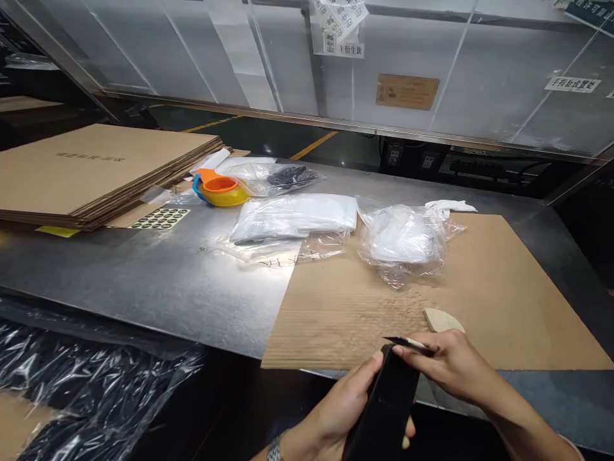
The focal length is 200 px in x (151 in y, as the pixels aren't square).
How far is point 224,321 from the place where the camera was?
15.40 inches

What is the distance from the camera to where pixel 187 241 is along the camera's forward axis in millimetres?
547

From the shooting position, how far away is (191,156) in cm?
76.4

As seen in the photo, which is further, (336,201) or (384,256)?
(336,201)

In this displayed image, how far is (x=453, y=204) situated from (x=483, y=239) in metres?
0.16

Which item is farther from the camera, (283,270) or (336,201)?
(336,201)

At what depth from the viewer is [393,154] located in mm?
820

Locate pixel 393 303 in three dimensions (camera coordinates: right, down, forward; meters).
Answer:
(0.156, 0.178, 0.343)

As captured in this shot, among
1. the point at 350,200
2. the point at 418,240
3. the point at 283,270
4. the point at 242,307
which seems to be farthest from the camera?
the point at 350,200

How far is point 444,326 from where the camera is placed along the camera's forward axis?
0.28m

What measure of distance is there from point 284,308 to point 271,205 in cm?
30.8

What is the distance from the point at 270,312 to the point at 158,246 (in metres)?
0.33

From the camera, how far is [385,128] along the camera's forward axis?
1.747 ft

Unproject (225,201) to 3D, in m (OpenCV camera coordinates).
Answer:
(-0.202, -0.102, 0.628)

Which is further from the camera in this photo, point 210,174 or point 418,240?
point 210,174

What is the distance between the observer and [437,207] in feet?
1.62

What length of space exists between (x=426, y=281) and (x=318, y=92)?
2.231 ft

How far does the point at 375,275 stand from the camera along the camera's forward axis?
1.260ft

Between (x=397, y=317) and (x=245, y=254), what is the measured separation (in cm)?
34.7

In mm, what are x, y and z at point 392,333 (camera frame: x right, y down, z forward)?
(138, 226, 310)

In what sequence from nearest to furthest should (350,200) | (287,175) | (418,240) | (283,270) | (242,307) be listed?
(418,240) → (242,307) → (283,270) → (350,200) → (287,175)

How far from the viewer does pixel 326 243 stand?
18.49 inches

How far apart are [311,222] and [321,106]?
0.45 meters
